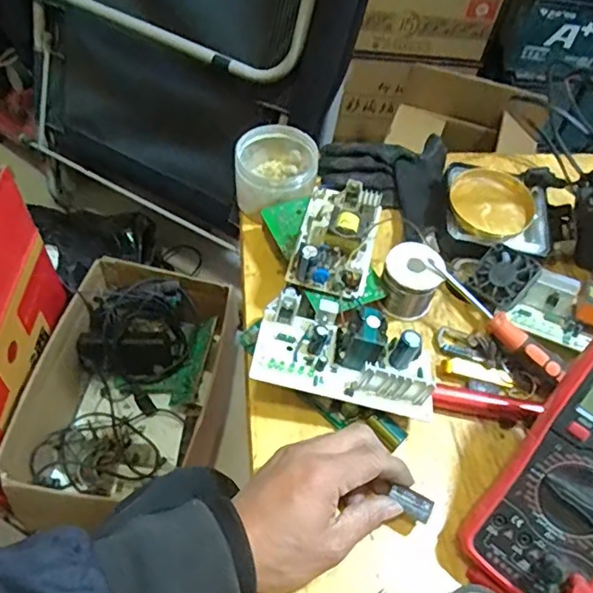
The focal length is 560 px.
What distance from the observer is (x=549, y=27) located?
1.071 meters

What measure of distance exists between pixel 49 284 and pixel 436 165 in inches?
27.18

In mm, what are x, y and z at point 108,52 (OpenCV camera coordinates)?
(-326, -422, 967)

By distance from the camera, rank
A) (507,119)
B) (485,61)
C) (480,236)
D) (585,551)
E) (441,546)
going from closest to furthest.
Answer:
(585,551) < (441,546) < (480,236) < (507,119) < (485,61)

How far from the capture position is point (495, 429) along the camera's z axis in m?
0.468

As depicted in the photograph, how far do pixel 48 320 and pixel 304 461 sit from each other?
0.716 metres

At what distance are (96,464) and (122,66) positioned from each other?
679mm

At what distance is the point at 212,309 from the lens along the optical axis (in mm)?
1020

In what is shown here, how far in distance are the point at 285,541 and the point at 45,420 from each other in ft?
2.044

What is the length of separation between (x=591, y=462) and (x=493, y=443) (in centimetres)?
10.1

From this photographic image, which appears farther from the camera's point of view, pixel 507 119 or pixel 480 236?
pixel 507 119

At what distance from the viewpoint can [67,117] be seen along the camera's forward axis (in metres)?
1.035

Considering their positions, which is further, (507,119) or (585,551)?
(507,119)

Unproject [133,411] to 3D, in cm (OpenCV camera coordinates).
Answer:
(-28.7, 20.3, 98.2)

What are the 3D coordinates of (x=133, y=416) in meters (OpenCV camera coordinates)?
(-0.285, 0.209, 0.974)

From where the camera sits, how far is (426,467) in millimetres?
444

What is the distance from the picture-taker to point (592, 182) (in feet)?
1.725

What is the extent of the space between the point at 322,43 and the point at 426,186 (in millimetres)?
260

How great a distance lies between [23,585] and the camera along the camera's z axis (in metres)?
0.295

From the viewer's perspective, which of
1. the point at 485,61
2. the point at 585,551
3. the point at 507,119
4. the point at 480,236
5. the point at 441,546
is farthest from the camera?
the point at 485,61

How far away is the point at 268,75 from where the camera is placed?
766 mm

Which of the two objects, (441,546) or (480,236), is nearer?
(441,546)

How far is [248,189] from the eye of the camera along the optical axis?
1.896 ft
